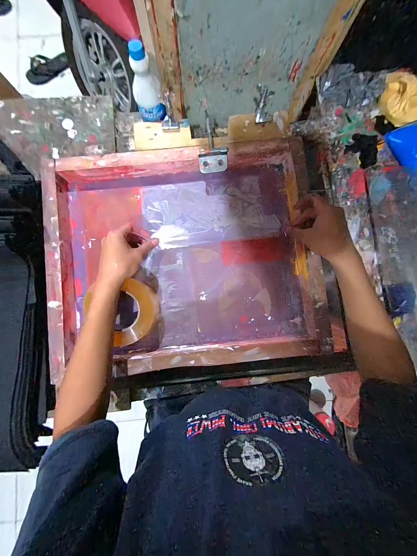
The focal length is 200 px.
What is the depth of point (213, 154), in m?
0.411
